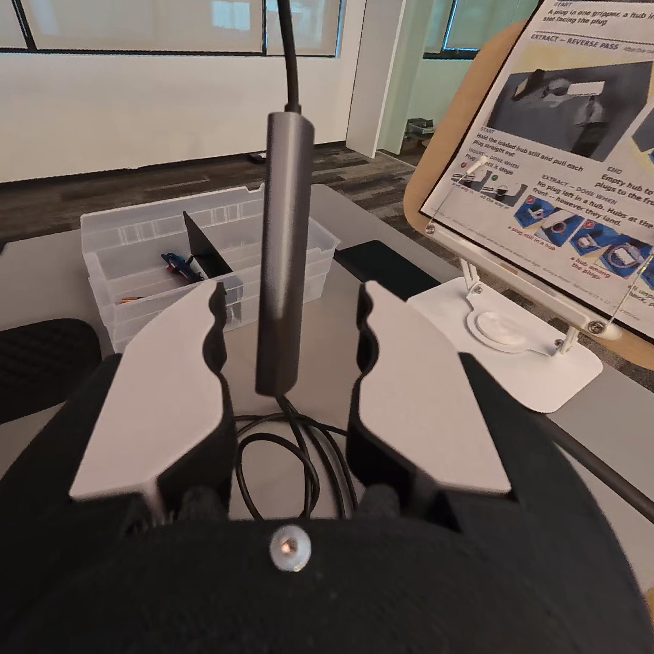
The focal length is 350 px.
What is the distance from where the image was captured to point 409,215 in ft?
1.544

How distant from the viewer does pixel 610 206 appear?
0.332m

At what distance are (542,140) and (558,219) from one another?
8.3cm

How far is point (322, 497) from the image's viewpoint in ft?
1.087

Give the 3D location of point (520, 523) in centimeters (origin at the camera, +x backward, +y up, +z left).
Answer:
(-6.2, -3.1, -3.0)

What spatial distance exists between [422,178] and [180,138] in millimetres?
2720

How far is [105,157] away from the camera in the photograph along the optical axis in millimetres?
2284

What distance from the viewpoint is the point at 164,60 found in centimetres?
216.1

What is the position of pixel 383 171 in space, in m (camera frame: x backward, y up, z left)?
(-3.084, 1.388, -0.476)

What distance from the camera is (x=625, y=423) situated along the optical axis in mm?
443

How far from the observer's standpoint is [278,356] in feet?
0.463

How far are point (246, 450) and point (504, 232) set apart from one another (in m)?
0.349

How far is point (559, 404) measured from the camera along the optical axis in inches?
17.46

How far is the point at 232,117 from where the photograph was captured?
104.49 inches

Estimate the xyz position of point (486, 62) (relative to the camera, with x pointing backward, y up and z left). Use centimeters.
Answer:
(-39.1, 29.7, -17.5)

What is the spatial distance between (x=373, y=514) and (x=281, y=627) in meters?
0.021

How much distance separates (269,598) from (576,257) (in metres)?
0.397
